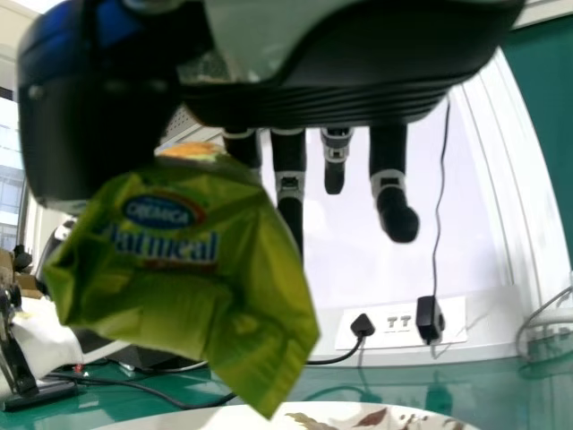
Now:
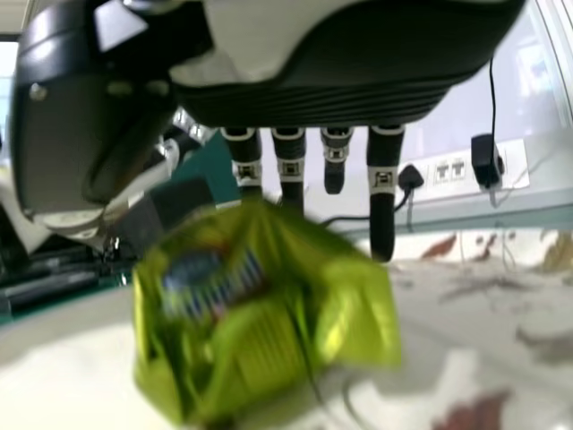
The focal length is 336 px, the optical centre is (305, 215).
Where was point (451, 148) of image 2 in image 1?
[401, 300]
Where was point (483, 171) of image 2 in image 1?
[425, 329]
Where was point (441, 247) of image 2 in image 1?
[374, 419]
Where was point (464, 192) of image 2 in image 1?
[408, 344]
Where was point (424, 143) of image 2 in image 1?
[378, 292]
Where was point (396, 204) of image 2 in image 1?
[349, 349]
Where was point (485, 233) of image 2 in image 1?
[408, 413]
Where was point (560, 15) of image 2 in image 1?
[510, 181]
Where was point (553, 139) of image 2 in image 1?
[492, 296]
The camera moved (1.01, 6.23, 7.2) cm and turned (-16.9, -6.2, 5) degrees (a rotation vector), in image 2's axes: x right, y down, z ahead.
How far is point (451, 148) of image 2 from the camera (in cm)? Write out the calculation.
Same point in image 1: (401, 300)
Lens distortion: too large to triangulate
Depth by eye: about 47.8 cm
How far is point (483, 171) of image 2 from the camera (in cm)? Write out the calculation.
Same point in image 1: (425, 329)
Lens distortion: too large to triangulate
Depth by eye: about 36.5 cm
